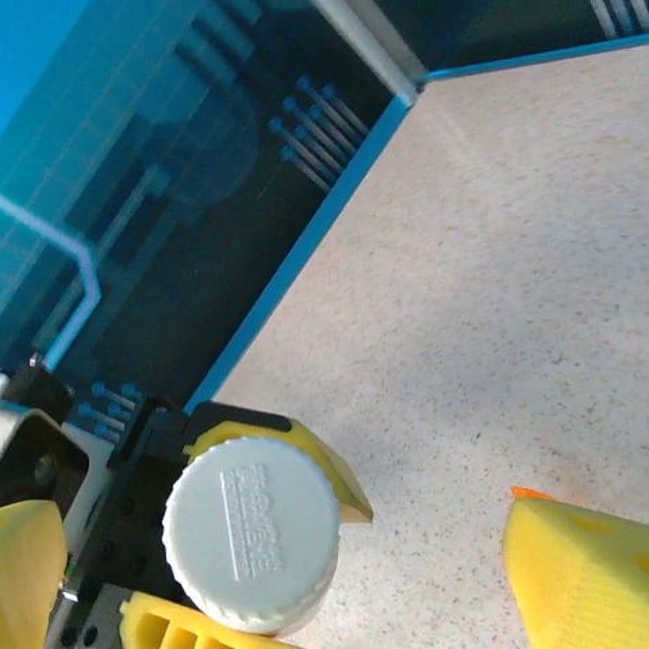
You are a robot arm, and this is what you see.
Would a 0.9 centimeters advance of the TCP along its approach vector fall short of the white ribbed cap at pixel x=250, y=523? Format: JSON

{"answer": true}

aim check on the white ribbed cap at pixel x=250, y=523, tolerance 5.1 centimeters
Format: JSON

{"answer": true}

